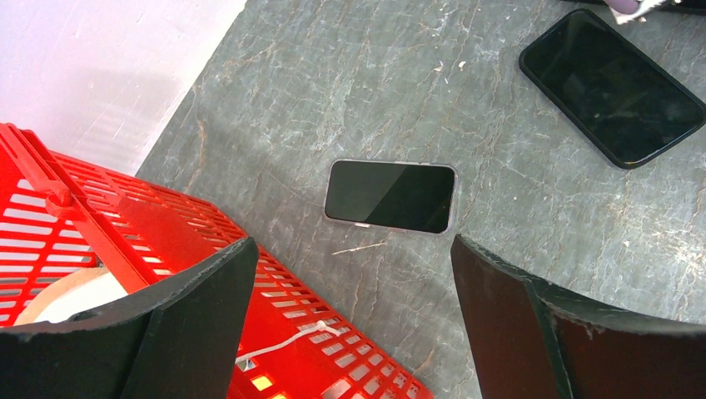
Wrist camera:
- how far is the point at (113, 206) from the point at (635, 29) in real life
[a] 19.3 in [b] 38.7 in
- [a]
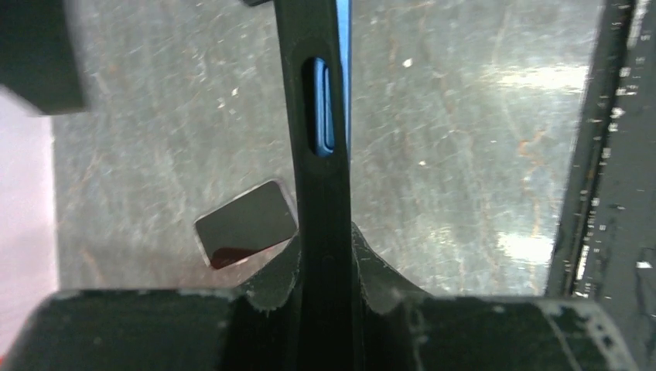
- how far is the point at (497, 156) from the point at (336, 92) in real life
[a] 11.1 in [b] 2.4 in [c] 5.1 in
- [a]
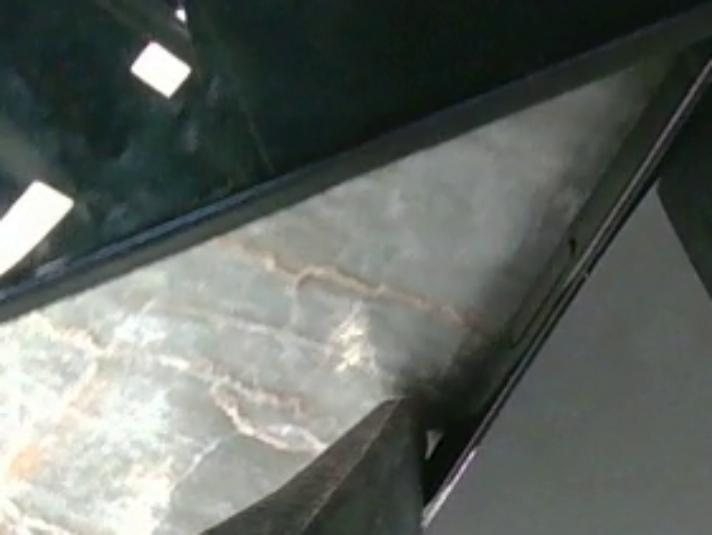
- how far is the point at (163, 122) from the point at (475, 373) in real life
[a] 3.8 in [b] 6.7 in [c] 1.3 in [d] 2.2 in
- [d]
